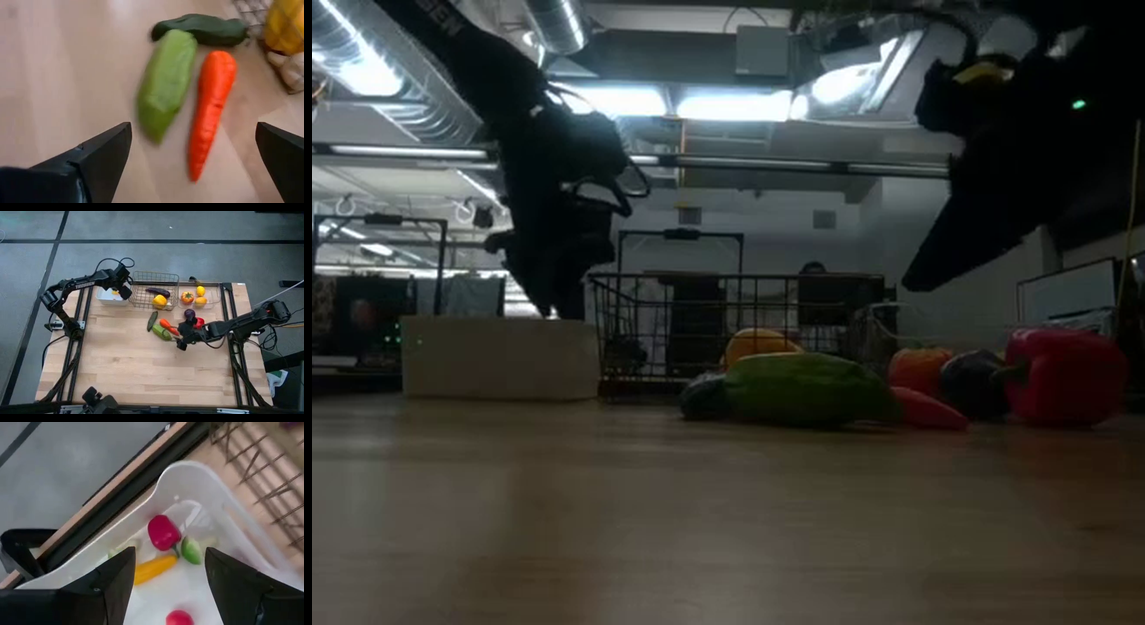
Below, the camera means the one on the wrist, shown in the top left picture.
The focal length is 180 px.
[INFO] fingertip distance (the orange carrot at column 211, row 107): 88 millimetres
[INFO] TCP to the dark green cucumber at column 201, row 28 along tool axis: 150 millimetres
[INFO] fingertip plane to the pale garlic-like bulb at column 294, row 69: 135 millimetres
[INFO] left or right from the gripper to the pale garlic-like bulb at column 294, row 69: Right
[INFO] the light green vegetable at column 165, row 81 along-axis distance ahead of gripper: 75 millimetres
